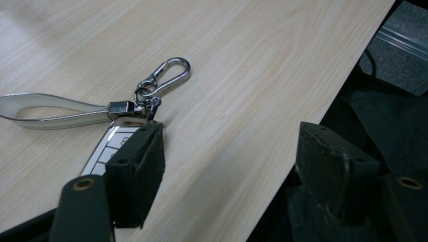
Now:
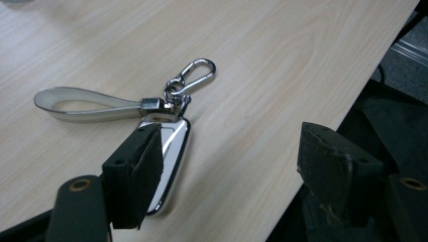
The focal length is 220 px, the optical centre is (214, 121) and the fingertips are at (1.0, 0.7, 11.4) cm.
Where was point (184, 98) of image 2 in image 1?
[153, 101]
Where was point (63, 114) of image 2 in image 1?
[28, 122]
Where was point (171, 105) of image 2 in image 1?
[141, 108]
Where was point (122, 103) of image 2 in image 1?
[92, 107]
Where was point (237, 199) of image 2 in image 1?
[213, 204]
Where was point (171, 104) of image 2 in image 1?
[141, 107]
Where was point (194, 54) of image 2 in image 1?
[168, 53]
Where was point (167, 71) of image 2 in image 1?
[139, 71]
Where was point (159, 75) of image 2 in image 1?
[132, 76]
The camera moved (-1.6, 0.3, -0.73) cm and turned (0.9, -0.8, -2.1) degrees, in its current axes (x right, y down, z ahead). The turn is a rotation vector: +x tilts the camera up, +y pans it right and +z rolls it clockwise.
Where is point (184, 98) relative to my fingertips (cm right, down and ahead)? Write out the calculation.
Same point in image 1: (153, 101)
Lens distortion: small
With the camera's turn undone = (153, 101) rotated by (-0.9, 0.8, 2.1) degrees = (157, 102)
Parallax in x = 157 - 184 = -27 px
Pixels from centre = 157 - 214 = -57 px
Depth = (focal length * move right - pixels from centre * move ahead) / parallax = (220 * (-1.6) - (-57) * (-0.73)) / (-27) = (-352 - 41.61) / (-27) = -393.61 / (-27) = 14.6 cm
Right of the camera = (x - centre x) * depth / focal length = (184 - 214) * 14.6 / 220 = -2.0 cm
Down from the camera = (y - centre y) * depth / focal length = (98 - 121) * 14.6 / 220 = -1.5 cm
Offset = (right, down, depth) - fingertips = (-2.0, -1.5, 14.6) - (1.0, 0.7, 11.4) = (-3.0, -2.2, 3.2) cm
Would closing now pinch that exact spot? no
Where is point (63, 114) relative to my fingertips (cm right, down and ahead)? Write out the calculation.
Same point in image 1: (28, 122)
Lens distortion: small
With the camera's turn undone = (28, 122) rotated by (-0.9, 0.8, 2.1) degrees = (33, 119)
Parallax in x = 33 - 63 = -30 px
Pixels from centre = 33 - 214 = -181 px
Depth = (focal length * move right - pixels from centre * move ahead) / parallax = (220 * (-1.6) - (-181) * (-0.73)) / (-30) = (-352 - 132.13) / (-30) = -484.13 / (-30) = 16.1 cm
Right of the camera ≈ -11.2 cm
Down from the camera ≈ -0.5 cm
Offset = (right, down, depth) - fingertips = (-11.2, -0.5, 16.1) - (1.0, 0.7, 11.4) = (-12.2, -1.2, 4.7) cm
Would closing now pinch that exact spot? no
